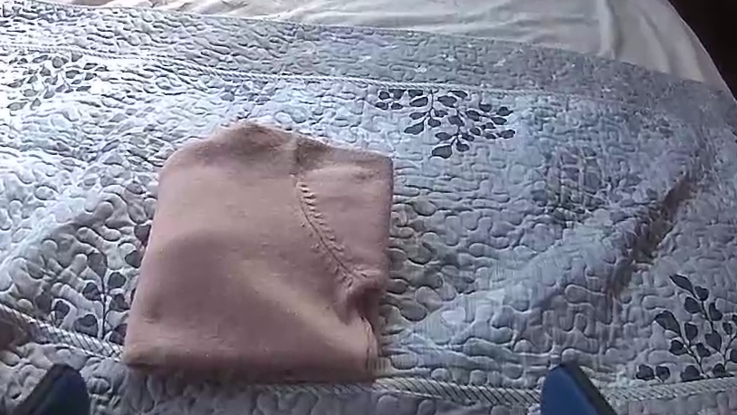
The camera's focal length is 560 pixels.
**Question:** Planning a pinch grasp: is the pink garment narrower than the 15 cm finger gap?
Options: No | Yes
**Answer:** No

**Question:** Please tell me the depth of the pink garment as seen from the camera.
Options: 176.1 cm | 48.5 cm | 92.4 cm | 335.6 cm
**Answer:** 48.5 cm

